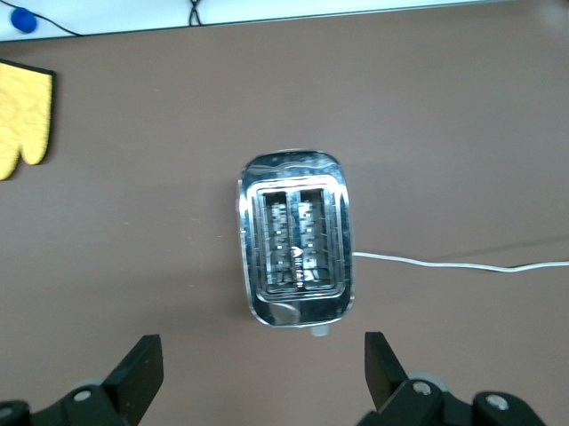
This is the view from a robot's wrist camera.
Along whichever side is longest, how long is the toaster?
0.248 metres.
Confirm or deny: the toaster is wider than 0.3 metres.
No.
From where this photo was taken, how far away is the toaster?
0.483 metres.
